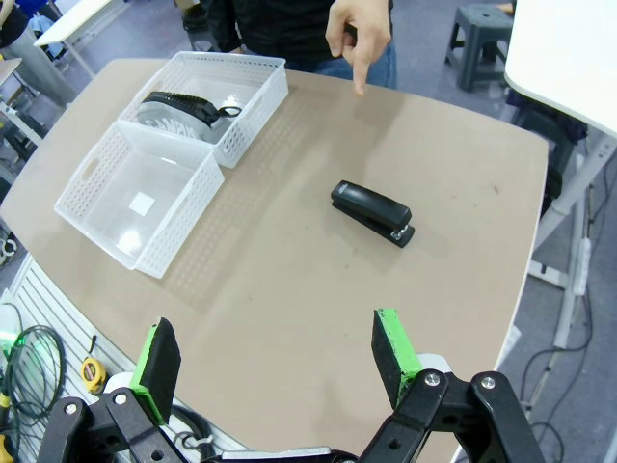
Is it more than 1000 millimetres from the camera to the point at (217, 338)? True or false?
false
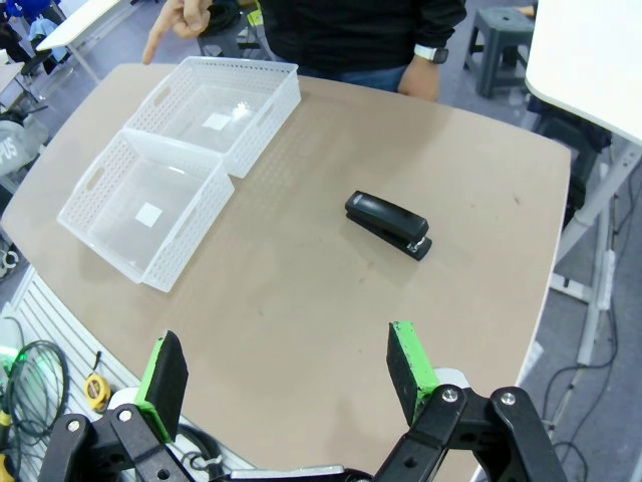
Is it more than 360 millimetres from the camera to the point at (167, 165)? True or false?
true
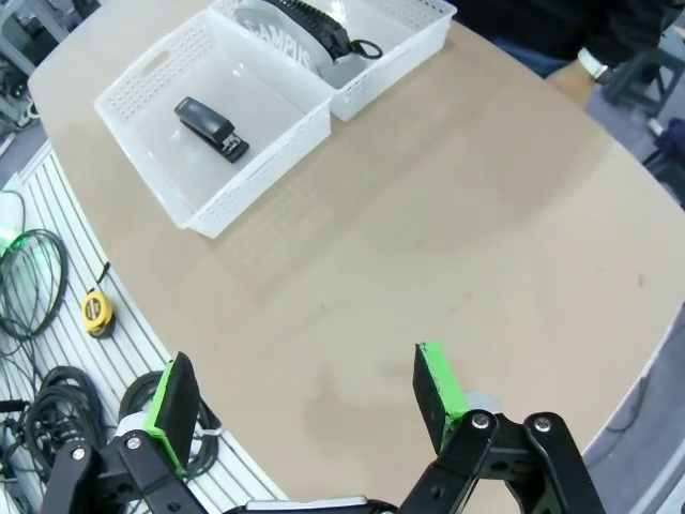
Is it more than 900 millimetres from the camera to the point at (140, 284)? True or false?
false
